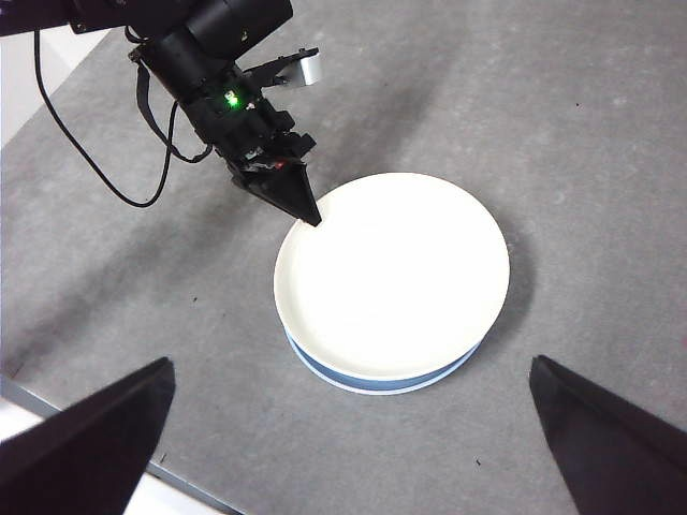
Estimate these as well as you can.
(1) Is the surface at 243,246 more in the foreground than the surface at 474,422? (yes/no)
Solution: No
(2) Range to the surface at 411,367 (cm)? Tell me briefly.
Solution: The depth is 38.5 cm.
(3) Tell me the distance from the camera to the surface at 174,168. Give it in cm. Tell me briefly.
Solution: It's 63.0 cm away.
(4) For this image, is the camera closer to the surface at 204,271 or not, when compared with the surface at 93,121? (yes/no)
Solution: Yes
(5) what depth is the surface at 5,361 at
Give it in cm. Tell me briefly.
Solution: Depth: 54.0 cm.
